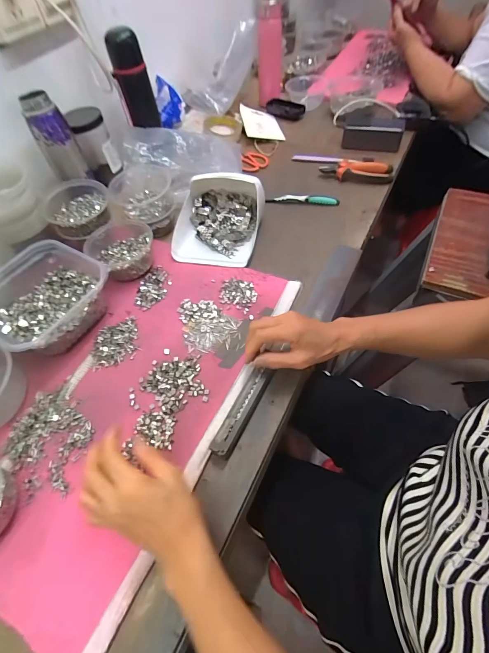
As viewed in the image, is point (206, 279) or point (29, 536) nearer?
point (29, 536)

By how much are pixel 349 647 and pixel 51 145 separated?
900mm

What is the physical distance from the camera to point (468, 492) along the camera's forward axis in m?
0.282

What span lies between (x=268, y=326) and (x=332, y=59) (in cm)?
114.6

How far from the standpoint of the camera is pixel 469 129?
869 millimetres

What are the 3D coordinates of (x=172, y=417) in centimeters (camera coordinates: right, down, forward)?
(-9.4, 11.9, 41.6)

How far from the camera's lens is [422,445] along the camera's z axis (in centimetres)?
52.3

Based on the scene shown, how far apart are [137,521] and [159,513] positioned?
0.070ft

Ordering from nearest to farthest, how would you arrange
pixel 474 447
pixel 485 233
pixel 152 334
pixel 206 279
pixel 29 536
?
pixel 474 447 → pixel 29 536 → pixel 152 334 → pixel 206 279 → pixel 485 233

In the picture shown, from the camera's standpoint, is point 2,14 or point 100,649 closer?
point 100,649

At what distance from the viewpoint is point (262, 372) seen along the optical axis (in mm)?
419

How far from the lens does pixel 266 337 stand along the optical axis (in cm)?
38.9

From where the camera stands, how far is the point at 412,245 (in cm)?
82.2

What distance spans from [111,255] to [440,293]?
0.596 metres

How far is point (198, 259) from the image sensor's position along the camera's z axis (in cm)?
57.6

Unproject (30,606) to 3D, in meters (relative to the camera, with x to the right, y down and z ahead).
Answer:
(-0.213, 0.278, 0.315)

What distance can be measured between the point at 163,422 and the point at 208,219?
0.378 metres

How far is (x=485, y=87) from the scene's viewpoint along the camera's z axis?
2.563 feet

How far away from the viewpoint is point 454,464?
12.24 inches

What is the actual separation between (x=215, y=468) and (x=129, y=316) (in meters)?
0.272

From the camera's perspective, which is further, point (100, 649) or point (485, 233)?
point (485, 233)

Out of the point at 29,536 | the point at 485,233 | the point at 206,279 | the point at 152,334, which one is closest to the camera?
the point at 29,536

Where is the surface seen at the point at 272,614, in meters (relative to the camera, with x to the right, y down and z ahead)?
(0.071, 0.733, 0.807)
